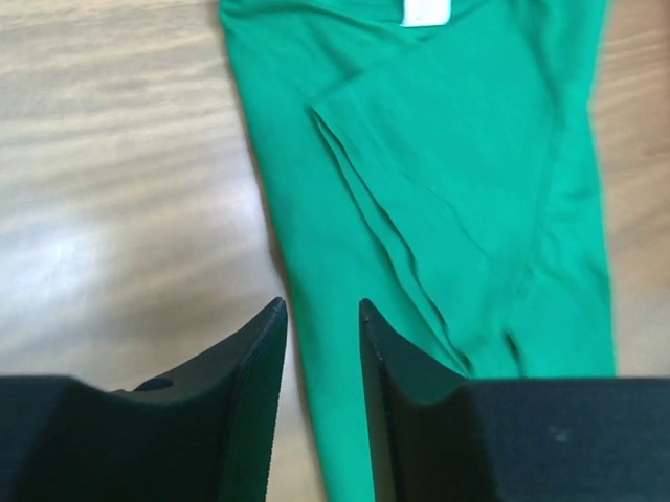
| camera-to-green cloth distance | 231 millimeters. |
